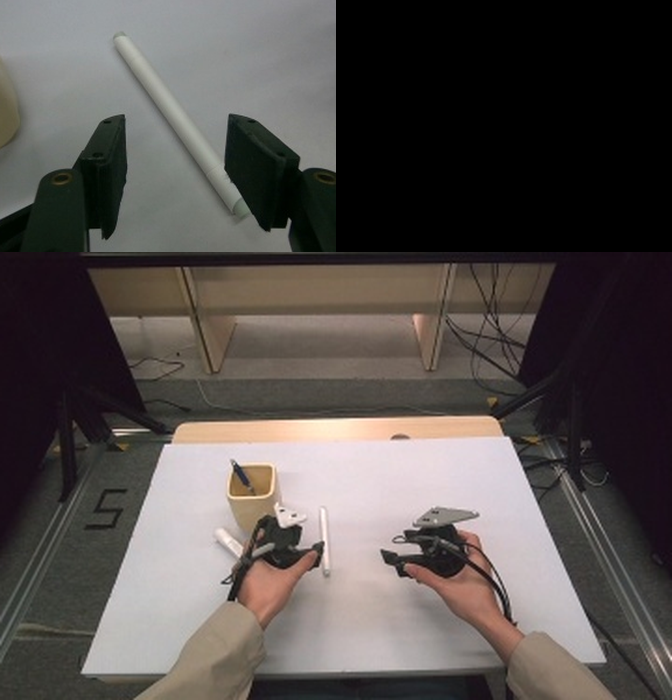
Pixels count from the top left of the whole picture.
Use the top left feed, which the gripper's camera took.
From the image, the width of the round pen @ (x=177, y=117) is estimated at one centimetre.
The real-world length of the round pen @ (x=177, y=117) comes to approximately fifteen centimetres.
